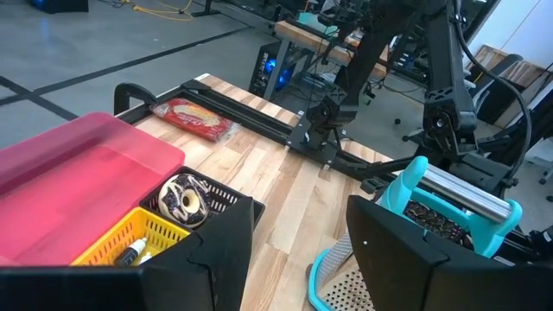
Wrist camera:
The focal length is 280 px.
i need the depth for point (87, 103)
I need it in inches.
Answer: 77.8in
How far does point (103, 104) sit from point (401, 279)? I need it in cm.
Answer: 238.4cm
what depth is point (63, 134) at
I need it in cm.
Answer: 44.3cm
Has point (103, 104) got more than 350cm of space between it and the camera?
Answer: no
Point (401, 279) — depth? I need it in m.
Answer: 0.070m
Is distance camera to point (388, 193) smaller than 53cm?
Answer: yes
